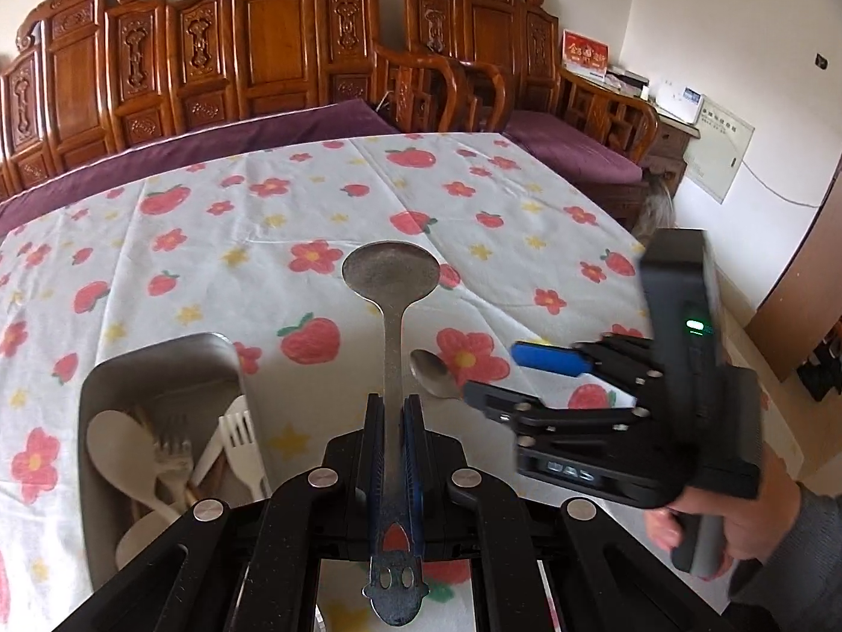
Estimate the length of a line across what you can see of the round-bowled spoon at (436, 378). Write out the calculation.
Physical size ~ 4.7 cm
Opposite edges: (413, 350), (452, 398)
Apparent size = sqrt((452 - 413)**2 + (398 - 350)**2) = 62 px
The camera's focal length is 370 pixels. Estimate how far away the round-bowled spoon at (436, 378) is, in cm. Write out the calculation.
Distance = focal length * physical size / apparent size = 370 * 4.7 / 62 = 28.0 cm
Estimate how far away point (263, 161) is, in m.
0.519
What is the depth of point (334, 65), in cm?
100.4
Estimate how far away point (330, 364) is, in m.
0.280
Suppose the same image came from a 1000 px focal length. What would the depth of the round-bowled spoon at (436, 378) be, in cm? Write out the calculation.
Distance = focal length * physical size / apparent size = 1000 * 4.7 / 62 = 75.8 cm
